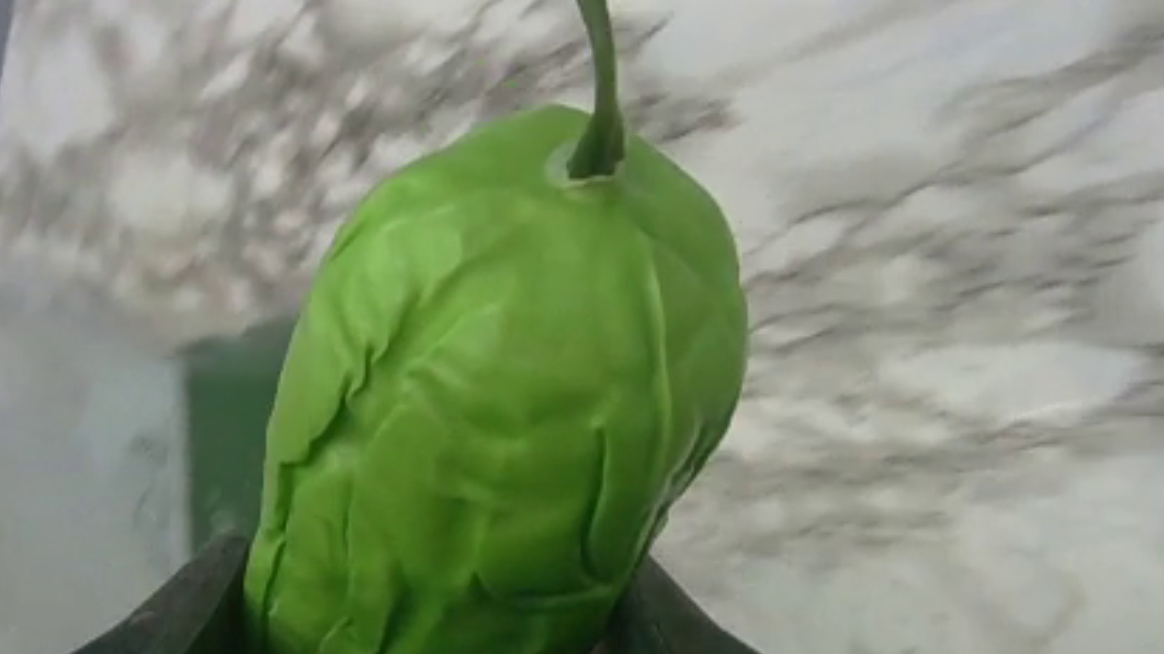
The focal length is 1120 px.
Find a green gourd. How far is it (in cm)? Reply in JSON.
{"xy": [516, 363], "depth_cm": 10.4}
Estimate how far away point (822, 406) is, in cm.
38.0
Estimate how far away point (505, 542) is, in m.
0.11
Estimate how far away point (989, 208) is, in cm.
35.5
